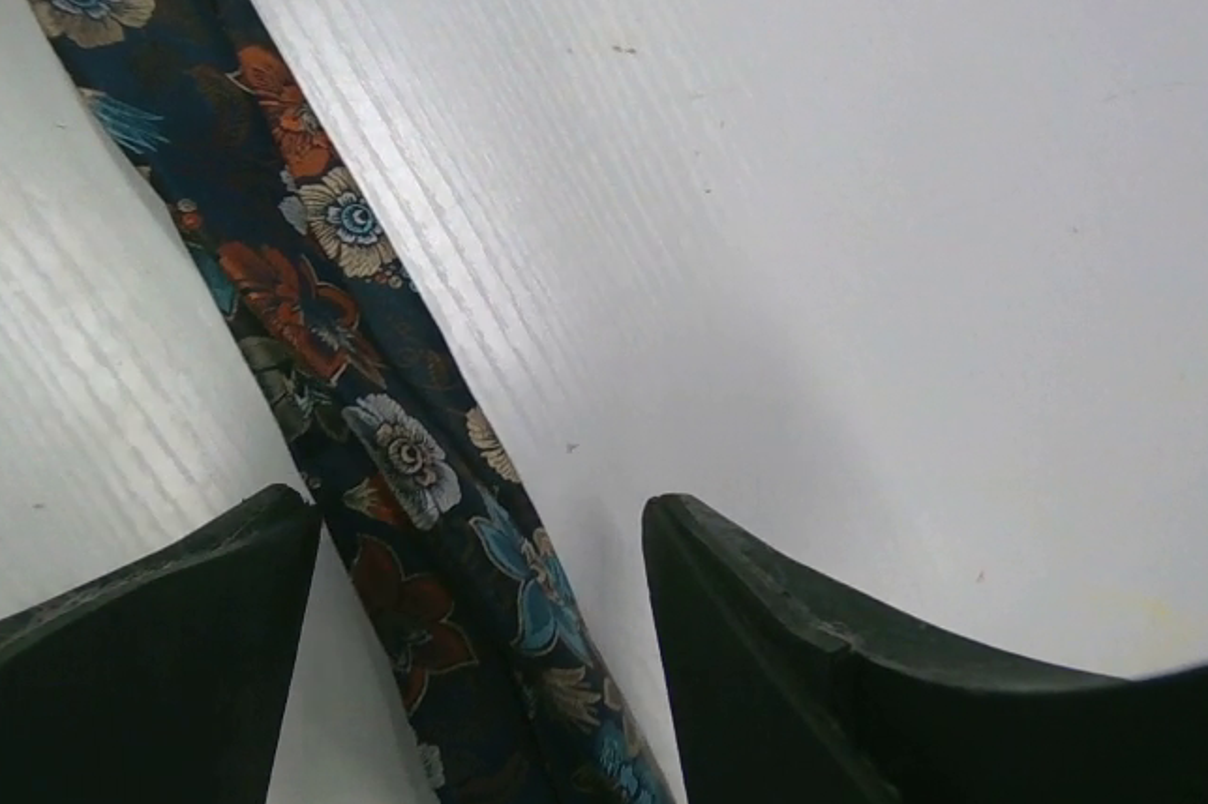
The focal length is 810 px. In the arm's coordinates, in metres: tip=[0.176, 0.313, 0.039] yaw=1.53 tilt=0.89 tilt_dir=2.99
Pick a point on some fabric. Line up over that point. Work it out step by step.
Fabric: pixel (544, 776)
Where the gripper would land: (470, 505)
Gap right in the picture ≈ 0.017 m
Gap up in the picture ≈ -0.058 m
Picture right, in the arm's axes = (cos(yaw), sin(yaw)) = (cos(1.53), sin(1.53)) = (0.041, 0.999)
Picture up, in the arm's axes = (-sin(yaw), cos(yaw)) = (-0.999, 0.041)
Move = gap right · picture right + gap up · picture up = 0.017 · (0.041, 0.999) + (-0.058) · (-0.999, 0.041) = (0.059, 0.015) m
Target = tip + move = (0.176, 0.313) + (0.059, 0.015) = (0.235, 0.328) m
Distance to move = √(0.059² + 0.015²) = 0.061 m
Already lined up (within 0.02 m)? 0.061 ≥ 0.02, so no
